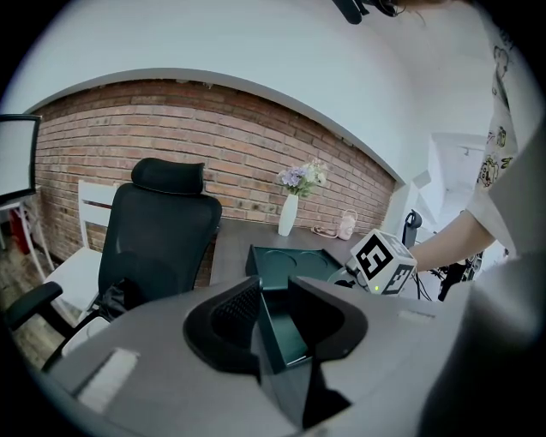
**Question:** From the camera's point of view, which is nearer: pixel (256,216) or pixel (267,246)? Tell me briefly.
**Answer:** Between pixel (256,216) and pixel (267,246), the one more in the foreground is pixel (267,246).

**Question:** How far is pixel (207,244) from me, looking through this camera (cm)? Tell me briefly.
**Answer:** Pixel (207,244) sits 42.0 cm from the camera.

**Question:** I'd like the distance from the camera to pixel (379,218). (Unit: cm) Tell me briefly.
**Answer:** Pixel (379,218) is at a depth of 120.9 cm.

